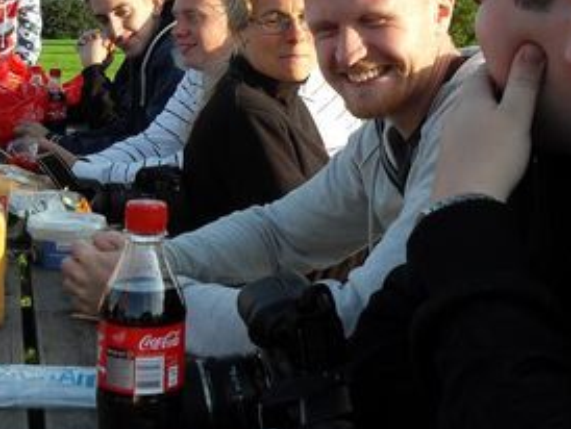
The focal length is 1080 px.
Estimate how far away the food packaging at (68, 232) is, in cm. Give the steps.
Opposite edges: (26, 225), (107, 225)
True size ≈ 11.9 cm
Apparent size = 107 - 26 = 81 px
Depth = focal length · true size / apparent size = 1080 · 11.9 / 81 = 158.7 cm
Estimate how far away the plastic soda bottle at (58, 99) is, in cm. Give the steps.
Opposite edges: (58, 67), (55, 131)
True size ≈ 19.0 cm
Apparent size = √((58 - 55)² + (131 - 67)²) = 64 px
Depth = focal length · true size / apparent size = 1080 · 19.0 / 64 = 320.6 cm
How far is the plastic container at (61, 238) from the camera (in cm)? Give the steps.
Opposite edges: (25, 226), (107, 226)
True size ≈ 12.0 cm
Apparent size = 107 - 25 = 82 px
Depth = focal length · true size / apparent size = 1080 · 12.0 / 82 = 158.0 cm
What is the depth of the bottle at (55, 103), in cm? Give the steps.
Opposite edges: (58, 67), (55, 131)
True size ≈ 19.0 cm
Apparent size = √((58 - 55)² + (131 - 67)²) = 64 px
Depth = focal length · true size / apparent size = 1080 · 19.0 / 64 = 320.6 cm
